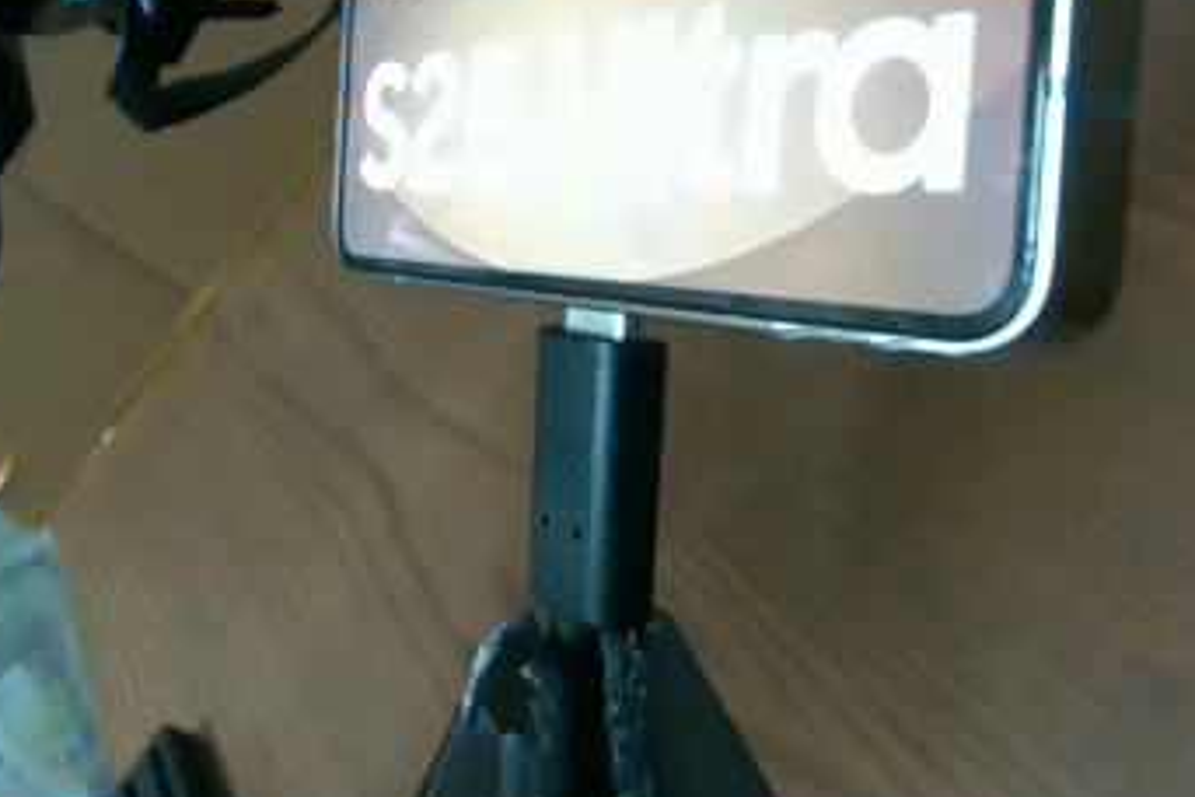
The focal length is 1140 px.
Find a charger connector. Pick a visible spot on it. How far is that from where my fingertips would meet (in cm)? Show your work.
Where the fingertips would meet: at (549, 711), depth ≈ 9.5 cm
Charger connector: at (592, 459), depth ≈ 8.7 cm
Forward = object depth - fingertip depth = 8.7 - 9.5 = -0.8 cm
Right of the fingertips ≈ 0.3 cm
Down from the fingertips ≈ -2.2 cm
Distance = √(forward² + right² + down²) = √((-0.8)² + 0.3² + (-2.2)²) = 2.4 cm
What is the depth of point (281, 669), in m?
0.535
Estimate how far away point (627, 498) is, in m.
0.087
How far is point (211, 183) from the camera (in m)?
0.829
